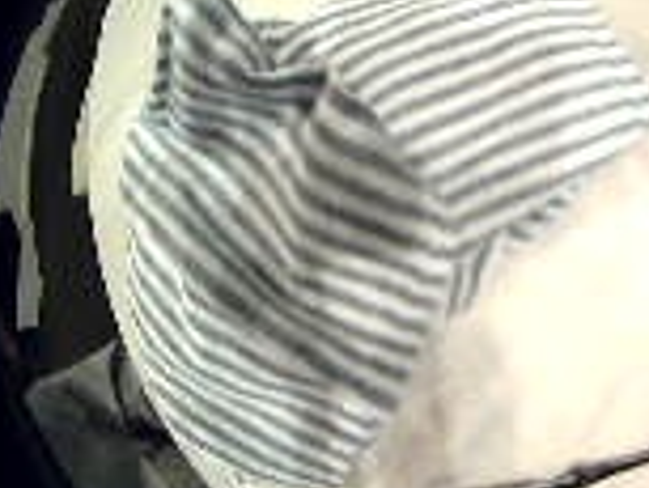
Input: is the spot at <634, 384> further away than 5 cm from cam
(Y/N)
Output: Y.
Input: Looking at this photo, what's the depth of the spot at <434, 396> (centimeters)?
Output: 18.5 cm.
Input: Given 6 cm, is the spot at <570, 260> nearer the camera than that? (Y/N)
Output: N.
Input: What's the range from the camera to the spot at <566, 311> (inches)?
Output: 6.0 in.
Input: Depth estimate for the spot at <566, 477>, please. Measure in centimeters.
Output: 14.5 cm.
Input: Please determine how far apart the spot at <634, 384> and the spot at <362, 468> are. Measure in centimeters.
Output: 17.8 cm.
